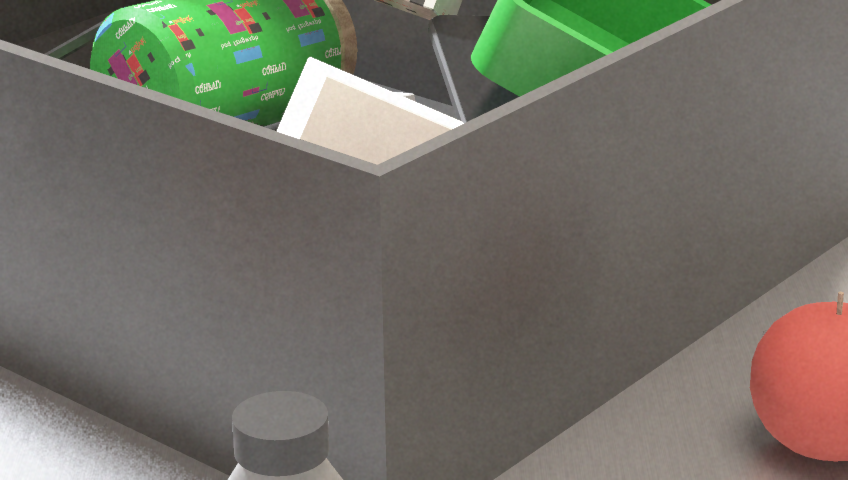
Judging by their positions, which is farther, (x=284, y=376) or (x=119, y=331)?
(x=119, y=331)

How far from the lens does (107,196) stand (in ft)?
2.836

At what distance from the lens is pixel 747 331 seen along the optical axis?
991 mm

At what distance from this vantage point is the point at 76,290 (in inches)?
35.60

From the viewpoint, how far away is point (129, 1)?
1.429 m

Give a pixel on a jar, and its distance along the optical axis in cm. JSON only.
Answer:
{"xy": [225, 50], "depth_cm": 111.0}

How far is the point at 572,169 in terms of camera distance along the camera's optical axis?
2.796 feet

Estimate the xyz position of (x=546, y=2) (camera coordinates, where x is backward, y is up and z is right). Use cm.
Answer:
(-109.1, 13.0, 6.7)

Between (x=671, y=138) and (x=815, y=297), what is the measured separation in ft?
0.533

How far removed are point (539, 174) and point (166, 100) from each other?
0.158 meters

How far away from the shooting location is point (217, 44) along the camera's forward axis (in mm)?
1107

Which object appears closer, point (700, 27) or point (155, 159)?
point (155, 159)

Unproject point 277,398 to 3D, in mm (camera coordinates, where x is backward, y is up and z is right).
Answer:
(-631, -50, -46)

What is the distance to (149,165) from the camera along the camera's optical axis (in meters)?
0.838

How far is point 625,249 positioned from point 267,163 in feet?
0.644

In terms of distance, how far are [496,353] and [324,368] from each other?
0.263 ft

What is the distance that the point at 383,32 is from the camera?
1274 millimetres

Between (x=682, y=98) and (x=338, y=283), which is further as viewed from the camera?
(x=682, y=98)
